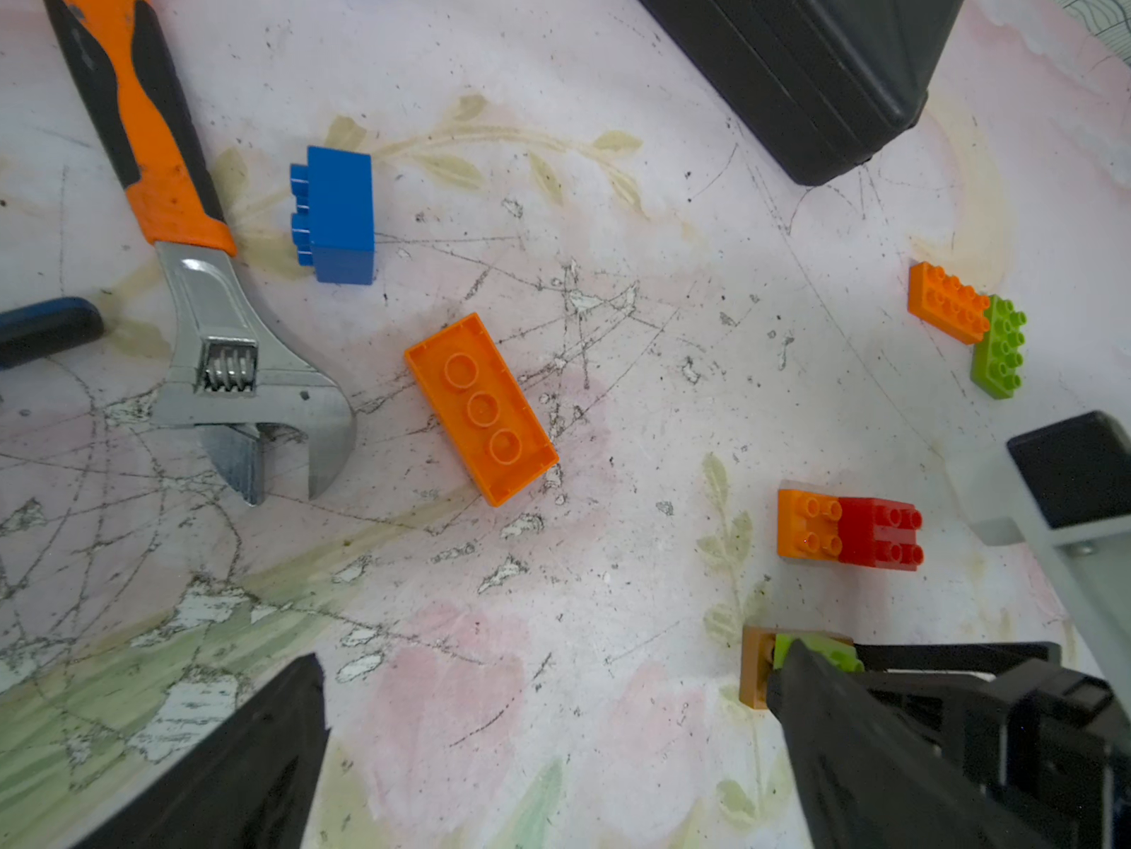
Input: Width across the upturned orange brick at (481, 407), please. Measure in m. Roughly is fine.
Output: about 0.03 meters
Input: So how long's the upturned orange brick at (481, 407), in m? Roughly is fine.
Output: about 0.06 meters
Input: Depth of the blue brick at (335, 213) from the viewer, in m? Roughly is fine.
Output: about 0.15 meters
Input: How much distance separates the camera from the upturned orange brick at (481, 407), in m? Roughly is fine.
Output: about 0.18 meters
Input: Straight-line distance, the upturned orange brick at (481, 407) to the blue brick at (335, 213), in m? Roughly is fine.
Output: about 0.08 meters
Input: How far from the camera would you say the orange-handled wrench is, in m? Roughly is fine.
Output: about 0.15 meters
